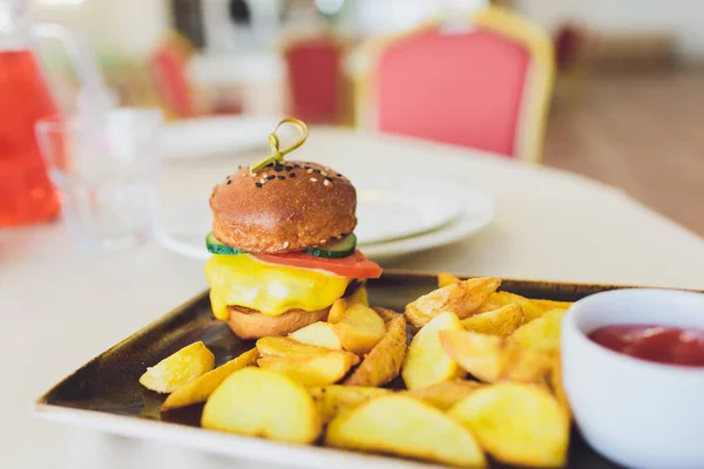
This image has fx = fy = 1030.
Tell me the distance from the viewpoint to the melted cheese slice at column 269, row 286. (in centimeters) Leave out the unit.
52.3
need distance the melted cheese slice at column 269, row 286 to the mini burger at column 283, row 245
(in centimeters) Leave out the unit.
2.4
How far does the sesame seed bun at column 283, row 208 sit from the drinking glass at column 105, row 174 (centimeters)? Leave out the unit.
24.7
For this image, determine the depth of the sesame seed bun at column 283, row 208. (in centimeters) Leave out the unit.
51.0
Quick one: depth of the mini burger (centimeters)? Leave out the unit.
51.4
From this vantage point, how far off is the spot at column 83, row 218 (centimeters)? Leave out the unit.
69.0
